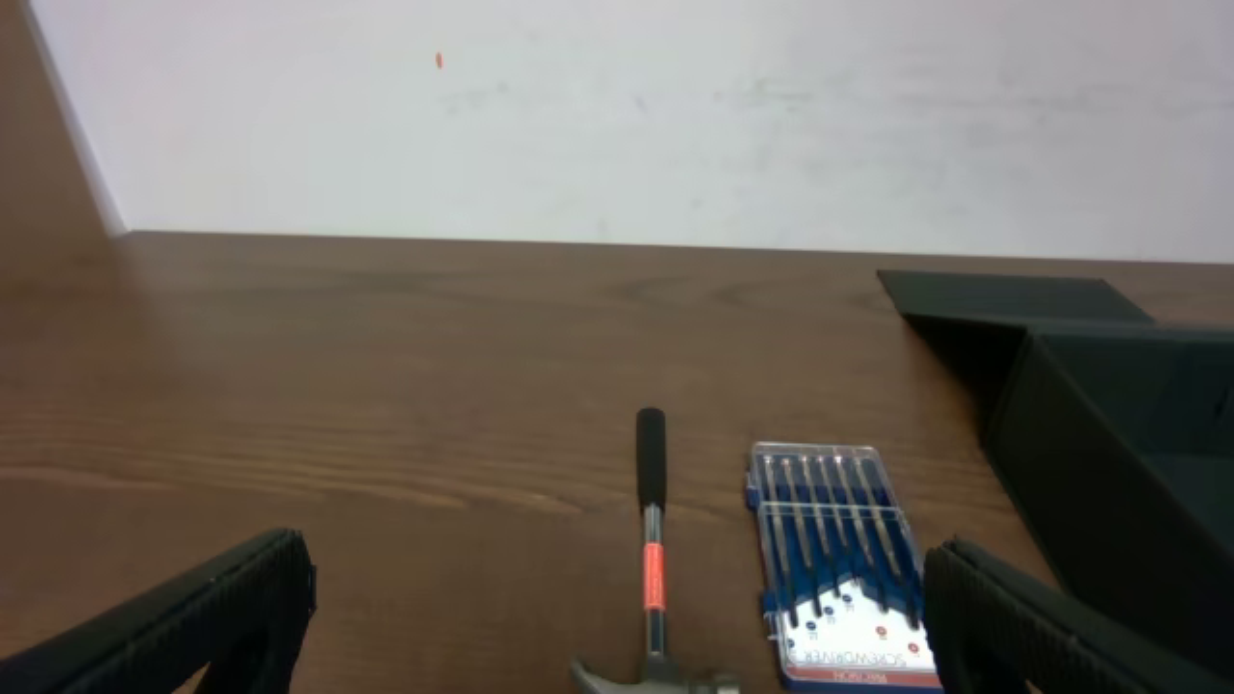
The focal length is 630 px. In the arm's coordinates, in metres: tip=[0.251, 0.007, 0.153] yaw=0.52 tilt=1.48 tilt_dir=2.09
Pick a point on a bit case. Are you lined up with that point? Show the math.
Bit case: at (841, 561)
Where the gripper would land if lowered straight down: below the image
Offset right in the image ~ 0.102 m
Offset up in the image ~ 0.130 m
Image right, in the arm's axes = (cos(yaw), sin(yaw)) = (cos(0.52), sin(0.52)) = (0.868, 0.497)
Image up, in the arm's axes = (-sin(yaw), cos(yaw)) = (-0.497, 0.868)
Move = offset right * image right + offset up * image up = 0.102 * (0.868, 0.497) + 0.130 * (-0.497, 0.868) = (0.024, 0.164) m
Target = tip + move = (0.251, 0.007) + (0.024, 0.164) = (0.275, 0.171) m
Length of the move = sqrt(0.024**2 + 0.164**2) = 0.166 m
Lined up (within 0.02 m)? 0.166 >= 0.02, so no
